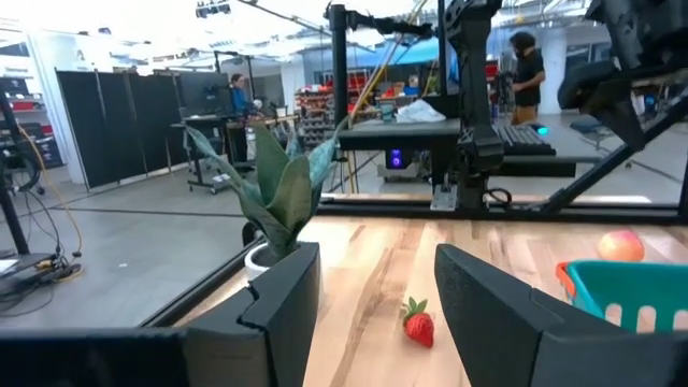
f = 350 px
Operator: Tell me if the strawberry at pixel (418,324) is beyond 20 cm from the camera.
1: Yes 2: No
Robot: 1: Yes
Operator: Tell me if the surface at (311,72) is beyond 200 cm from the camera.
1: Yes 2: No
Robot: 1: Yes
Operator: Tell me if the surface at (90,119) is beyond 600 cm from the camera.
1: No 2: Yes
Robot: 1: No
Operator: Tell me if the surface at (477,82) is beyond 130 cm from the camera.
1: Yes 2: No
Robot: 2: No
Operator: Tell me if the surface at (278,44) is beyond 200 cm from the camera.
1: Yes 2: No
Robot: 1: Yes
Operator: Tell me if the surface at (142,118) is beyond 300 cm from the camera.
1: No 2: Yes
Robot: 2: Yes
